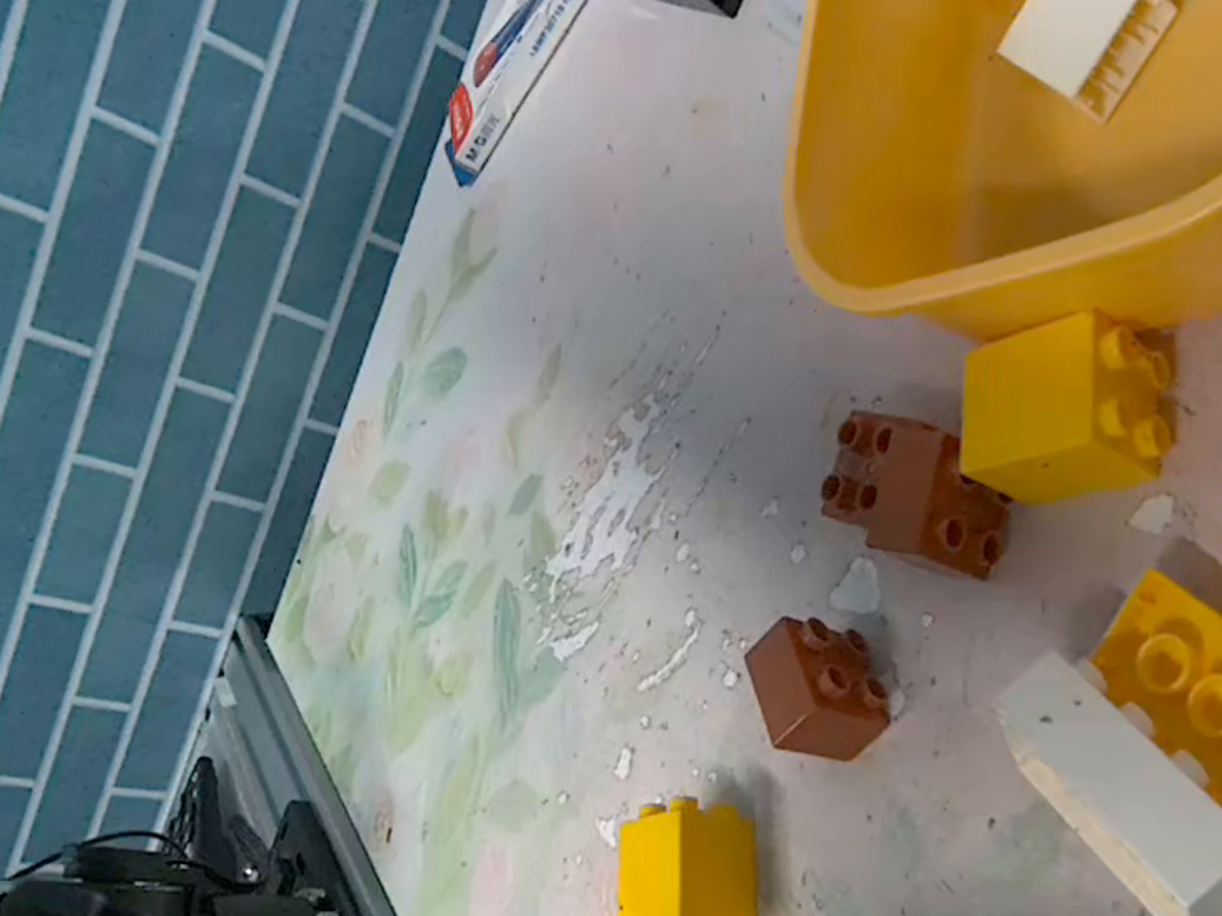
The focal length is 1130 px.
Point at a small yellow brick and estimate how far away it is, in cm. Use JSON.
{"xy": [682, 848], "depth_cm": 34.6}
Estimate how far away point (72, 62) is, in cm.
62.9
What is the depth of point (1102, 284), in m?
0.250
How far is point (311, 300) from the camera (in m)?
0.744
